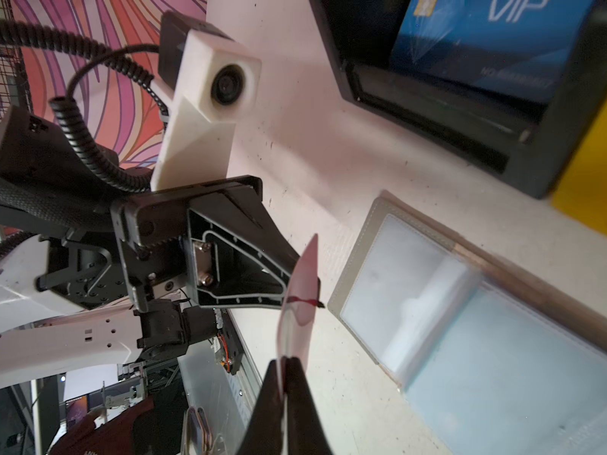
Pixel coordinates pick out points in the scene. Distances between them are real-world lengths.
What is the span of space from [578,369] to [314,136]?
214mm

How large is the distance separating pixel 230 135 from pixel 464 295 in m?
0.160

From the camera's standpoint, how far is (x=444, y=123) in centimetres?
12.0

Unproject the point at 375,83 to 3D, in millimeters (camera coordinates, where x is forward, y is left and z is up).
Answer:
(141, -38, 73)

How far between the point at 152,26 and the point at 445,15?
21.39 inches

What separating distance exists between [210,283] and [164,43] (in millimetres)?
119

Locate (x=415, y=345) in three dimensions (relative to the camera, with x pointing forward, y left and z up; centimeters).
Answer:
(16.8, -7.0, -7.1)

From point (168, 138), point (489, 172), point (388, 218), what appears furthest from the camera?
point (388, 218)

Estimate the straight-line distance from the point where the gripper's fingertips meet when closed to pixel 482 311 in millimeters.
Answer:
107

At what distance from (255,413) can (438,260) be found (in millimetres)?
132

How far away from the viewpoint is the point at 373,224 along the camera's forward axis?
0.193m

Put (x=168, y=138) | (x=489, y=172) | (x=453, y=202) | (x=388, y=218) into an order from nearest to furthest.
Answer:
(x=489, y=172), (x=168, y=138), (x=453, y=202), (x=388, y=218)

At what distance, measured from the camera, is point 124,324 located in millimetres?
361

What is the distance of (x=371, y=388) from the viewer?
0.693 ft

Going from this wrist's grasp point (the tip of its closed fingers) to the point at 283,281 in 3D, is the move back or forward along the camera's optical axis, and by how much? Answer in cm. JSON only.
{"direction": "forward", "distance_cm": 3.1}

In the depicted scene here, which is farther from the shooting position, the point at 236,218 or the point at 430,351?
the point at 430,351

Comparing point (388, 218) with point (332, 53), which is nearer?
point (332, 53)

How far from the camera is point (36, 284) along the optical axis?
0.192 meters

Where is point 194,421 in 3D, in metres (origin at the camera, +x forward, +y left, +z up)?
(0.623, 0.277, -0.458)

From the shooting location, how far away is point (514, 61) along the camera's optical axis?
4.48 inches

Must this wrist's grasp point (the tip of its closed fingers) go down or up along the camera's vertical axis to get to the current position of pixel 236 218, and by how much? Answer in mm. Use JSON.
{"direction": "up", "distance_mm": 55}

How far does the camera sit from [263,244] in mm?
128

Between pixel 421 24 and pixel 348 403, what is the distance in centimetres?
26.9

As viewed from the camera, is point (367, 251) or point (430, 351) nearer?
point (430, 351)

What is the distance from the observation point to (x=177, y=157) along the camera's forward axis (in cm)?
14.2

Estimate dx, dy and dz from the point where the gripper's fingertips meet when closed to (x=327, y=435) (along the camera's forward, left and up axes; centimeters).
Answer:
(16.7, -3.2, -14.7)

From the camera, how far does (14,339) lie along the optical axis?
0.283m
